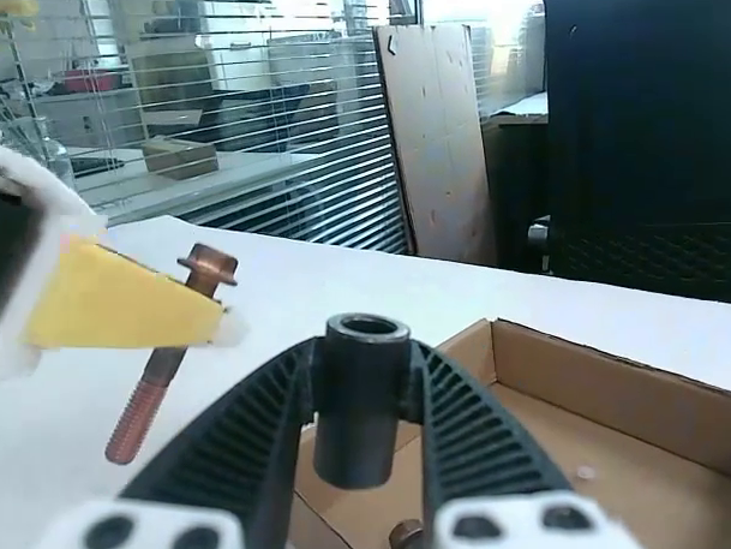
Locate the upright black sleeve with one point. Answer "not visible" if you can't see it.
(361, 398)

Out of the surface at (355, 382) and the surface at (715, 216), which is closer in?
The surface at (355, 382).

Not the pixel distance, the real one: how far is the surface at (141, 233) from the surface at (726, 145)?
665 millimeters.

